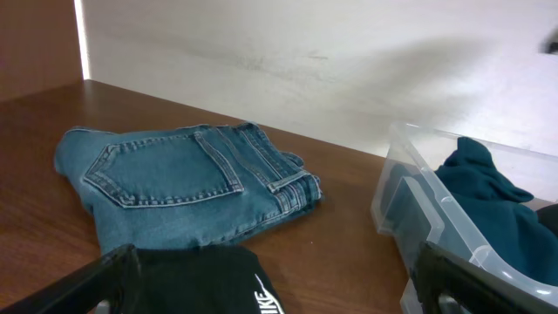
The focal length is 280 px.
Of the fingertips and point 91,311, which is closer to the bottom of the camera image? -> point 91,311
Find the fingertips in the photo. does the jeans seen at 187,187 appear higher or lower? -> higher
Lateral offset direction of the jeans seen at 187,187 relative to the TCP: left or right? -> left
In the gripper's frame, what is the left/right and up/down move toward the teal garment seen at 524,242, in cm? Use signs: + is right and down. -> 23.5, 12.0
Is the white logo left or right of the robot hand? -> left
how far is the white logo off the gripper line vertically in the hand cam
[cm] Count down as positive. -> 13.2
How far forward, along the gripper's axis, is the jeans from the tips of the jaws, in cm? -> 19.3
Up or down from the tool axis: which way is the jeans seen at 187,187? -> down
